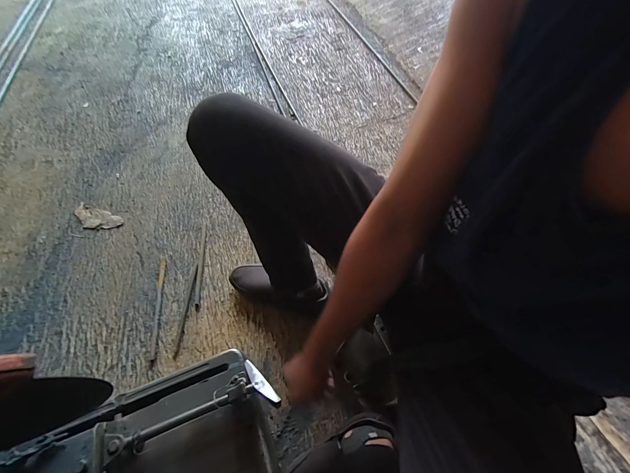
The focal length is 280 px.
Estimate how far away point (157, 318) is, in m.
0.69
